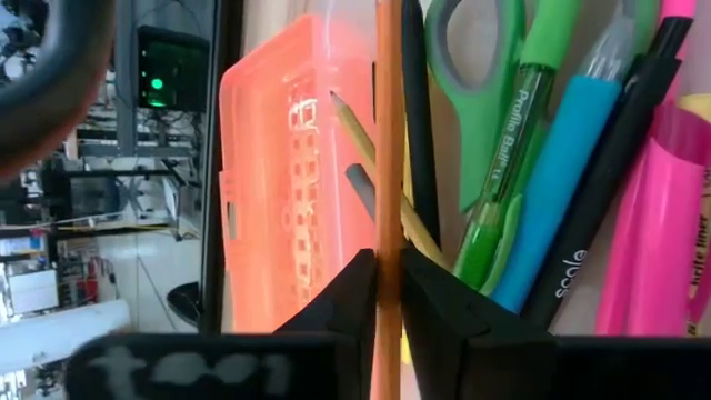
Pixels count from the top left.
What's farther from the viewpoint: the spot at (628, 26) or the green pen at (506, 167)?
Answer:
the green pen at (506, 167)
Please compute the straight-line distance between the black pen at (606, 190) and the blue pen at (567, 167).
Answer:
0.012 meters
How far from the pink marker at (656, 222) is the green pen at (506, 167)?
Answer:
0.040 meters
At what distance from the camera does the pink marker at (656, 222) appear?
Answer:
0.087 meters
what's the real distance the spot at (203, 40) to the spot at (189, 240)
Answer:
1.553 meters
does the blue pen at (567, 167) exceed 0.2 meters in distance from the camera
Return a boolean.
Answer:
false
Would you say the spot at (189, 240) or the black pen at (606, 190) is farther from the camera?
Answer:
the spot at (189, 240)
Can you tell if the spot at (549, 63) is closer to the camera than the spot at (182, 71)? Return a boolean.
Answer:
true
